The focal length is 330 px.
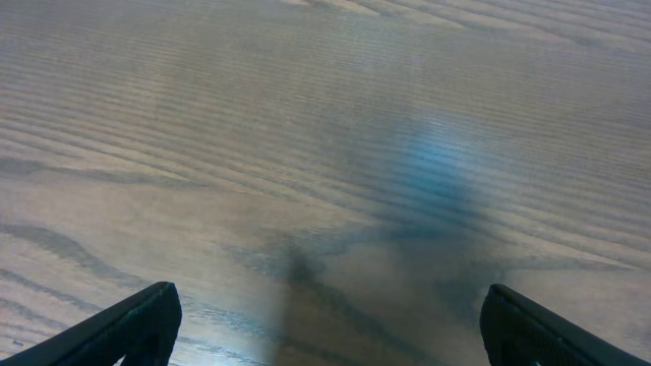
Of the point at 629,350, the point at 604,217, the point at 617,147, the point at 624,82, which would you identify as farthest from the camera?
the point at 624,82

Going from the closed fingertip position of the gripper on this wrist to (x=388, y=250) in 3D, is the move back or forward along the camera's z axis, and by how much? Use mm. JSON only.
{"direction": "forward", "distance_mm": 97}

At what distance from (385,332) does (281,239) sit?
0.077 metres

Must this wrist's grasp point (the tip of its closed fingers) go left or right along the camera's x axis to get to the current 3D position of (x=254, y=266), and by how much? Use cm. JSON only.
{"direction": "left", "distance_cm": 4.1}

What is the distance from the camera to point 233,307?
18.0 centimetres

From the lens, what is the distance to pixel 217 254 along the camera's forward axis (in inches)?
7.57

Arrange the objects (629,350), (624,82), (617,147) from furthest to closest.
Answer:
(624,82), (617,147), (629,350)

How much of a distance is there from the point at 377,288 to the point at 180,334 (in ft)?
0.357

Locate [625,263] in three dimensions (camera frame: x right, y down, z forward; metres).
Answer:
(0.170, 0.046, 0.187)

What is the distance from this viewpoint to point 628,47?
0.851ft

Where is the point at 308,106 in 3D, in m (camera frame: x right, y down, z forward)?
(-0.014, -0.056, 0.237)

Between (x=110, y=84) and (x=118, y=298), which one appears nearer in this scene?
(x=118, y=298)

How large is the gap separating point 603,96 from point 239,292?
0.937 ft

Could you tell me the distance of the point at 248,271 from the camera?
0.188 metres

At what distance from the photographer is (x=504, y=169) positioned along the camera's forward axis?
214 millimetres

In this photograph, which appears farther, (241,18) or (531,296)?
(241,18)

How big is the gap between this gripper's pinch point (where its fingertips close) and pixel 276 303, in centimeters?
9.5

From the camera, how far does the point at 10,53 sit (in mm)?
265

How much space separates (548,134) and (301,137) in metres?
0.170

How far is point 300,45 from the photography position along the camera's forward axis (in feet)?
0.867

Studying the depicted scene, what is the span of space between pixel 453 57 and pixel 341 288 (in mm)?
195

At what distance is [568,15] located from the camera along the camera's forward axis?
10.86 inches

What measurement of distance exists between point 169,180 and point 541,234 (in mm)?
233

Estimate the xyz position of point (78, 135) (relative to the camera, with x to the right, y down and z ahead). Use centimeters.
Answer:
(-17.5, -3.4, 23.0)

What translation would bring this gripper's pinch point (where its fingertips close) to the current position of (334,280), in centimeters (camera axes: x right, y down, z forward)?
(0.4, 2.0, 9.0)

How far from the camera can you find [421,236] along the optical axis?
0.642 feet
